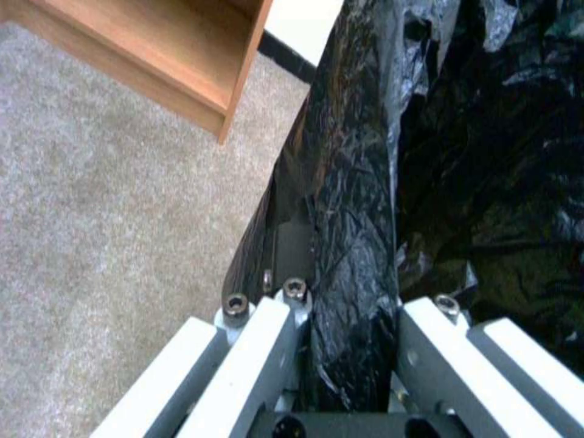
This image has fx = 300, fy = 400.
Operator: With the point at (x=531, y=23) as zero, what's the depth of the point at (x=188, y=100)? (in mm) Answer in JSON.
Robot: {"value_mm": 403}
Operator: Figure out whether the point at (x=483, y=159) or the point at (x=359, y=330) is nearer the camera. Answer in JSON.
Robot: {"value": "point at (x=359, y=330)"}
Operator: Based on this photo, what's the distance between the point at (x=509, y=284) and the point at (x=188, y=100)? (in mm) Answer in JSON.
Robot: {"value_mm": 537}
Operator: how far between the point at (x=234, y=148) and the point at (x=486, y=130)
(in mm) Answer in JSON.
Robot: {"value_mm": 498}
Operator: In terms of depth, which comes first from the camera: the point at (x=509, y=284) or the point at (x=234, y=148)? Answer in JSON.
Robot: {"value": "point at (x=509, y=284)"}
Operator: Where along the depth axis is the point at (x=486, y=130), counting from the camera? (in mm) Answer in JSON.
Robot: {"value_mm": 192}
